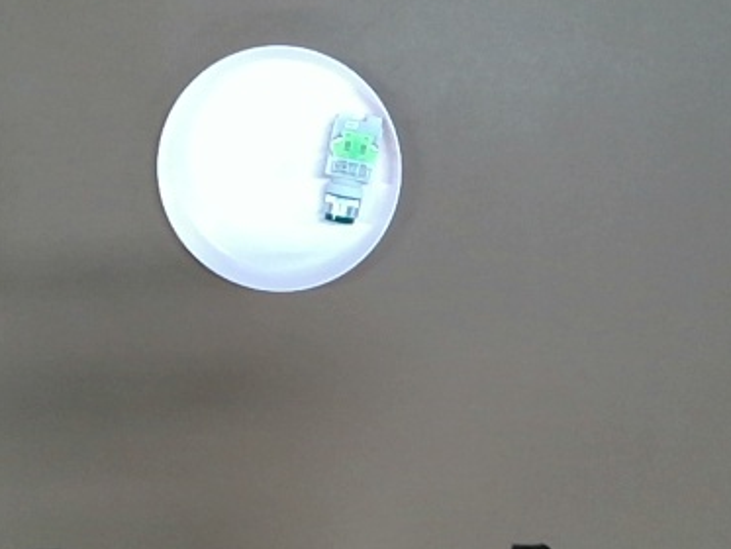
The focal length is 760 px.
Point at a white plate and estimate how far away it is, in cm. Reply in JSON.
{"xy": [243, 144], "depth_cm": 58.1}
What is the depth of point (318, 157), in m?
0.58
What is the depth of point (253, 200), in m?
0.59
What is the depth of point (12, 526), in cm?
64.2
